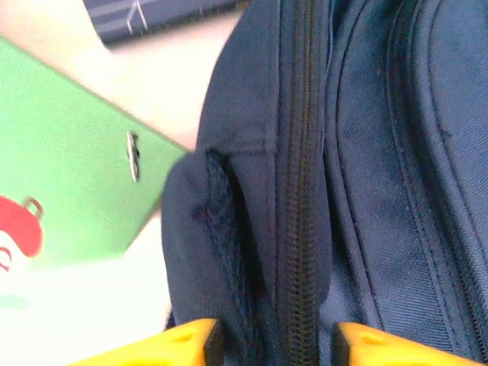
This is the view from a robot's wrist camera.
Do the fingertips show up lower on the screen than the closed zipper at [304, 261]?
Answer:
Yes.
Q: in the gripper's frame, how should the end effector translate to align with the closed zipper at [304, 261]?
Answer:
Right: 0.007 metres; up: 0.022 metres.
